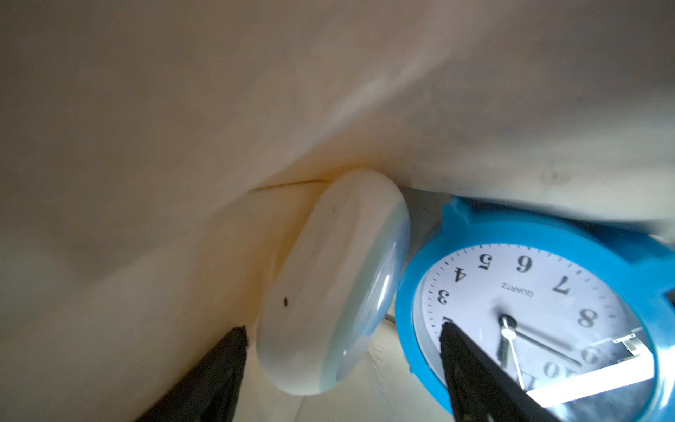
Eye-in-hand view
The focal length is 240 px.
Does the cream rounded clock at (329, 292) lie within 0.05 metres of the gripper's line of approach? yes
which direction does the cream rounded clock at (329, 292) need to be dragged to reach the blue twin-bell alarm clock at (529, 292), right or left? right
